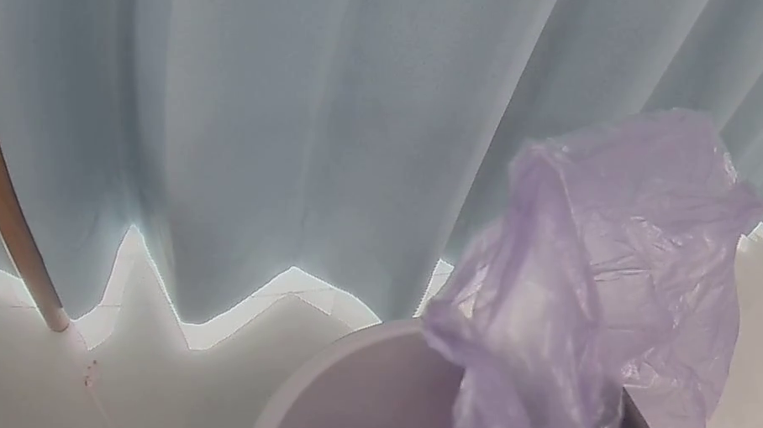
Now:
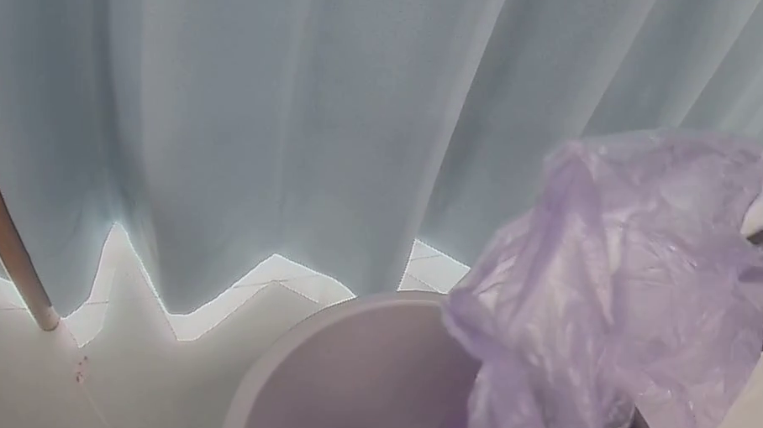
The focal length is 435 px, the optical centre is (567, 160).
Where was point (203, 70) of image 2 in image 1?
[231, 78]
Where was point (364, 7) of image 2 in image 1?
[400, 21]
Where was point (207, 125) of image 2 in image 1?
[232, 135]
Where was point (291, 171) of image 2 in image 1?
[315, 184]
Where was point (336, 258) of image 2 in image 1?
[358, 275]
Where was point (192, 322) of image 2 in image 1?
[205, 332]
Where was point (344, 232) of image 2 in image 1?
[367, 249]
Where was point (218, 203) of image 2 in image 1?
[240, 214]
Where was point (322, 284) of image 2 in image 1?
[338, 299]
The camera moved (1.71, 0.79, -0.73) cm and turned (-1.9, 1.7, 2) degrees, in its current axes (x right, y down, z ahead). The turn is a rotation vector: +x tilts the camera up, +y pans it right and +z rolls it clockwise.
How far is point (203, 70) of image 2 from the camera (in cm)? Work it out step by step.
Match in image 1: (231, 78)
Lens distortion: too large to triangulate
Estimated depth ≈ 24.3 cm
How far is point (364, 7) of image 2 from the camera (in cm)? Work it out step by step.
Match in image 1: (400, 21)
Lens distortion: too large to triangulate
Estimated depth ≈ 28.6 cm
